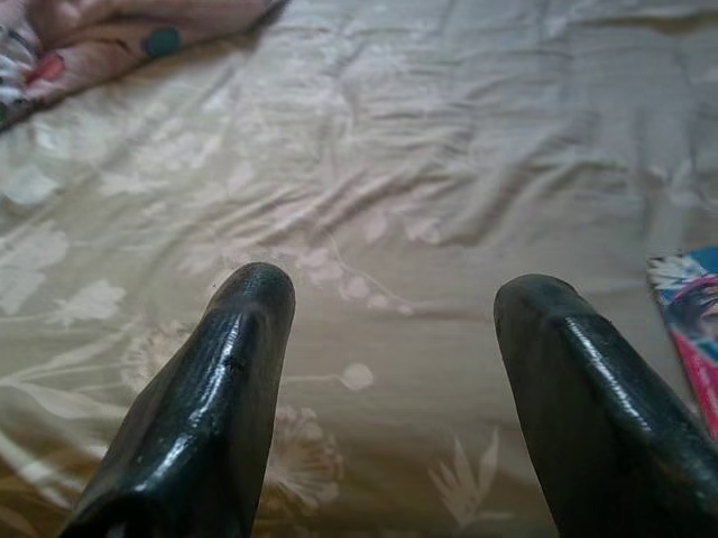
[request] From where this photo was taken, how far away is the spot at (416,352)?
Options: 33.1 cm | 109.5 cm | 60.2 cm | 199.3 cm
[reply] 33.1 cm
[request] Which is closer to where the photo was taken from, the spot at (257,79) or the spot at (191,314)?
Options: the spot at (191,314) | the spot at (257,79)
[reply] the spot at (191,314)
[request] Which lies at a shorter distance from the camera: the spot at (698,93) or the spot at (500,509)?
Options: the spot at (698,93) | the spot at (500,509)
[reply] the spot at (500,509)
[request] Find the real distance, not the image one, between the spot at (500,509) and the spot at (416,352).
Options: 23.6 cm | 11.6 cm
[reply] 11.6 cm
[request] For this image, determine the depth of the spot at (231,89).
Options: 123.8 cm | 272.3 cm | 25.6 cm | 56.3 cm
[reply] 56.3 cm
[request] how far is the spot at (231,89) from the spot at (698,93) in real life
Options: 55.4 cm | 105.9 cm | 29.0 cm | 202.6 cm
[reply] 55.4 cm
